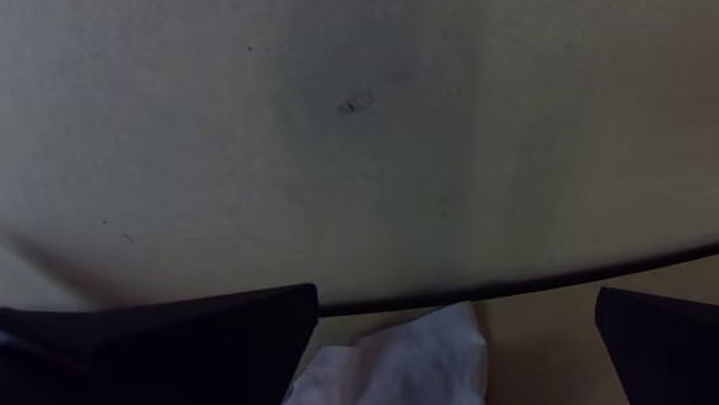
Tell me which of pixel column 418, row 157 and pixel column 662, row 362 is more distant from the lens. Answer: Pixel column 418, row 157 is further away.
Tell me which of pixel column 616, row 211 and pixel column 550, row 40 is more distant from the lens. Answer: Pixel column 616, row 211 is further away.
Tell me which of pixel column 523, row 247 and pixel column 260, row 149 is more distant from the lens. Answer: Pixel column 523, row 247 is further away.
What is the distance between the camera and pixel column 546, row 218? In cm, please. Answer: Around 24.8 centimeters.
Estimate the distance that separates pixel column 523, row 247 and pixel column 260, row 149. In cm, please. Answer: They're about 17.5 centimeters apart.
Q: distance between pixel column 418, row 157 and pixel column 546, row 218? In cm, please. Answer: They're about 9.1 centimeters apart.
